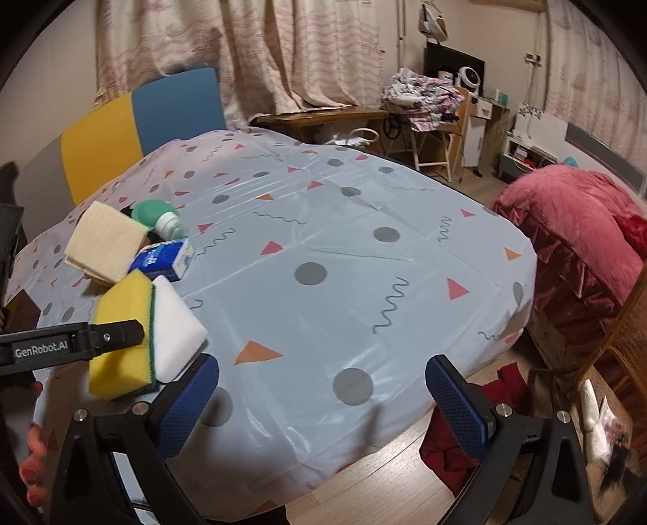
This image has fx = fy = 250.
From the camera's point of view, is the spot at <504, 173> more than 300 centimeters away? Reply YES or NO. NO
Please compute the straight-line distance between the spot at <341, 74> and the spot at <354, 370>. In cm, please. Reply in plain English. The 3D distance between the spot at <341, 74> and the spot at <354, 370> comes to 142.6 centimeters.
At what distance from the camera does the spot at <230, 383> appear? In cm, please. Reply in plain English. The distance between the lens and the spot at <230, 383> is 16.6 centimeters.
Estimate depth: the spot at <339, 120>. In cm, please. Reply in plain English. The distance between the lens and the spot at <339, 120> is 87.2 centimeters.
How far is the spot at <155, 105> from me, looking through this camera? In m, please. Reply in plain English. The spot at <155, 105> lies at roughly 0.647 meters from the camera.
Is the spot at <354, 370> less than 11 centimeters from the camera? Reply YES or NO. NO
